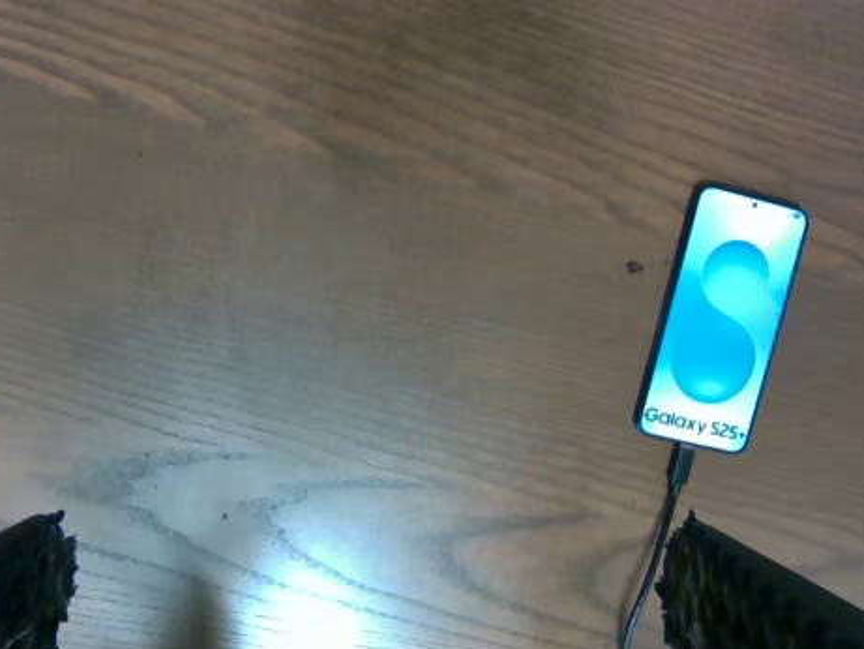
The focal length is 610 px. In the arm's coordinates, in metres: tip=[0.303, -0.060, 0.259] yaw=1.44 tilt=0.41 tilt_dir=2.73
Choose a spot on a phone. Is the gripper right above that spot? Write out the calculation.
Phone: pixel (739, 244)
Where the gripper would land: (316, 366)
Error right in the image ≈ 0.259 m
Error up in the image ≈ 0.075 m
Image right, in the arm's axes = (cos(yaw), sin(yaw)) = (cos(1.44), sin(1.44)) = (0.130, 0.991)
Image up, in the arm's axes = (-sin(yaw), cos(yaw)) = (-0.991, 0.130)
Move = error right × image right + error up × image up = 0.259 × (0.130, 0.991) + 0.075 × (-0.991, 0.130) = (-0.041, 0.266) m
New position = tip + move = (0.303, -0.060) + (-0.041, 0.266) = (0.262, 0.206) m
Distance to move = √((-0.041)² + 0.266²) = 0.269 m
Lined up (within 0.02 m)? 0.269 ≥ 0.02, so no
